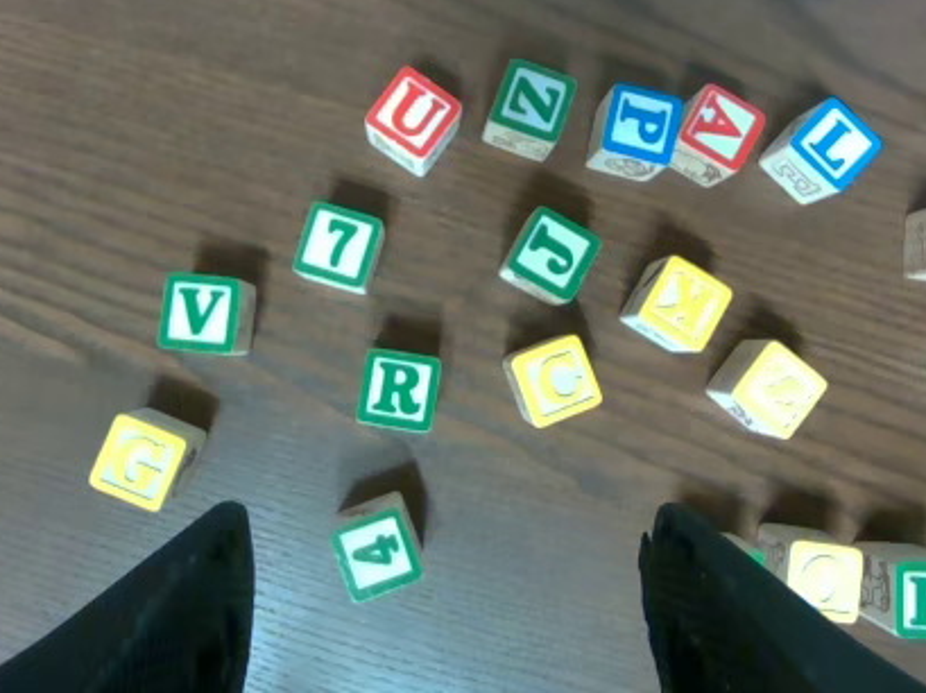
Question: width of the green picture cube at pixel (338, 250), in meters?
Answer: 0.032 m

Question: Determine the physical width of the yellow cube at pixel (551, 372). Give it in meters.
Answer: 0.033 m

